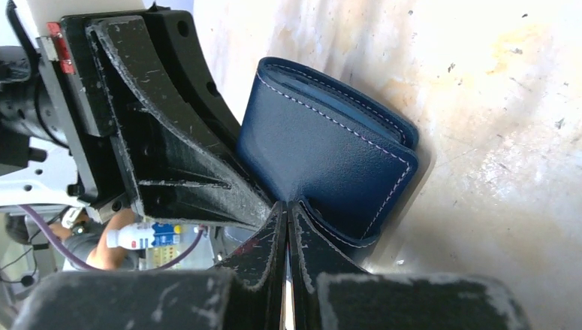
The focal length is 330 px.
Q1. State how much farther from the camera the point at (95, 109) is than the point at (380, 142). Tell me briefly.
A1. 0.031 m, approximately.

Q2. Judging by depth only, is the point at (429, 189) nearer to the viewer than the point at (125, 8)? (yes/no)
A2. Yes

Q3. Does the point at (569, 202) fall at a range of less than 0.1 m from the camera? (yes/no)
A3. Yes

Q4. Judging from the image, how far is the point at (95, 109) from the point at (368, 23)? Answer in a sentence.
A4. I'd say 0.123 m.

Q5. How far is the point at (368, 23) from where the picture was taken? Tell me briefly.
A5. Close to 0.134 m.

